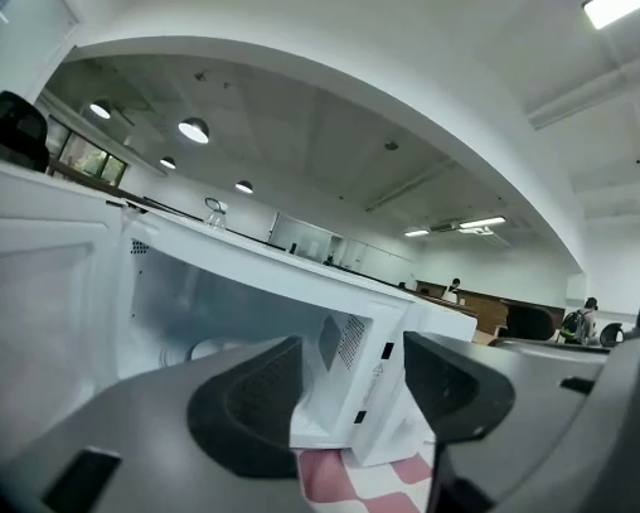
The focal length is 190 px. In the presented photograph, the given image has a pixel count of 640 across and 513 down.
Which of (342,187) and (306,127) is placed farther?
(342,187)

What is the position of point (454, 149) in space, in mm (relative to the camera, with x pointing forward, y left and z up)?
(1089, -1002, 814)

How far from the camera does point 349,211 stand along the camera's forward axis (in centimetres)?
530.0

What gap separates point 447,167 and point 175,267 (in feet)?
11.403

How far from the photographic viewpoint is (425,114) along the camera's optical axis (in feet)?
3.110

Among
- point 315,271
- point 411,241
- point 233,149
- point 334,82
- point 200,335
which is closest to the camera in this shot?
point 315,271

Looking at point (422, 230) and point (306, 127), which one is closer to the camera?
point (306, 127)

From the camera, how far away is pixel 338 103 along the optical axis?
217.8cm

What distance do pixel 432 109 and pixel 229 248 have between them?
1551mm

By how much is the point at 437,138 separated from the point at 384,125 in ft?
5.163

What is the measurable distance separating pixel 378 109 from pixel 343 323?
1.398m

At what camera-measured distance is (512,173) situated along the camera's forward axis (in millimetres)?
1083

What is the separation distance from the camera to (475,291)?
374.4 centimetres

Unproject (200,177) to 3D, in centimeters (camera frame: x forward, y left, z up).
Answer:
(464.3, 332.0, 208.6)

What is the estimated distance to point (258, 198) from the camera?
5008mm

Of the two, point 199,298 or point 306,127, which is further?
point 306,127

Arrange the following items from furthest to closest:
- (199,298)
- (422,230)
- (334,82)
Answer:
(422,230) > (334,82) > (199,298)

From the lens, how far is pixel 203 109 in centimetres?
286.3

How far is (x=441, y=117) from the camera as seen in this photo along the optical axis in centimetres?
97.0

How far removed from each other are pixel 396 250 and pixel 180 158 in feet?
22.580

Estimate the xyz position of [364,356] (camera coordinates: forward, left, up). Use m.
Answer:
(0.203, -0.048, -0.115)

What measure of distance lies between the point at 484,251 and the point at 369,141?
12.963 ft

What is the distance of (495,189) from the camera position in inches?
48.73
